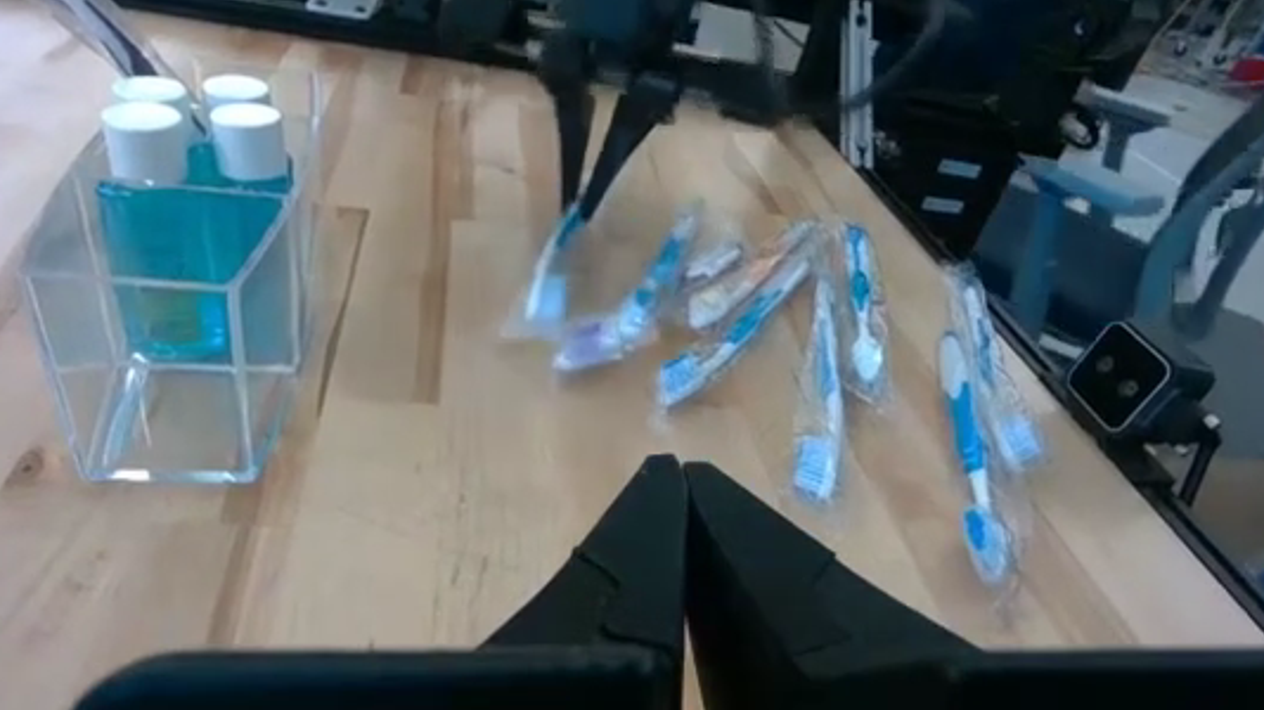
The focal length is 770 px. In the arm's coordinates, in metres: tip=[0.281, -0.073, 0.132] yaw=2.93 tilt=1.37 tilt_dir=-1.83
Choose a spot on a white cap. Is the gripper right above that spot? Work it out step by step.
White cap: pixel (242, 124)
Going straight down, the gripper lands: below the image
Offset right in the image ≈ -0.113 m
Offset up in the image ≈ 0.129 m
Image right, in the arm's axes = (cos(yaw), sin(yaw)) = (cos(2.93), sin(2.93)) = (-0.978, 0.210)
Image up, in the arm's axes = (-sin(yaw), cos(yaw)) = (-0.210, -0.978)
Move = offset right * image right + offset up * image up = -0.113 * (-0.978, 0.210) + 0.129 * (-0.210, -0.978) = (0.083, -0.150) m
New position = tip + move = (0.281, -0.073) + (0.083, -0.150) = (0.364, -0.223) m
Distance to move = sqrt(0.083^2 + (-0.150)^2) = 0.171 m
Lined up (within 0.02 m)? 0.171 >= 0.02, so no
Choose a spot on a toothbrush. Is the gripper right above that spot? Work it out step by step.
Toothbrush: pixel (990, 543)
Going straight down, the gripper lands: below the image
Offset right in the image ≈ 0.146 m
Offset up in the image ≈ 0.108 m
Image right, in the arm's axes = (cos(yaw), sin(yaw)) = (cos(2.93), sin(2.93)) = (-0.978, 0.210)
Image up, in the arm's axes = (-sin(yaw), cos(yaw)) = (-0.210, -0.978)
Move = offset right * image right + offset up * image up = 0.146 * (-0.978, 0.210) + 0.108 * (-0.210, -0.978) = (-0.165, -0.075) m
New position = tip + move = (0.281, -0.073) + (-0.165, -0.075) = (0.116, -0.148) m
Distance to move = sqrt((-0.165)^2 + (-0.075)^2) = 0.181 m
Lined up (within 0.02 m)? 0.181 >= 0.02, so no
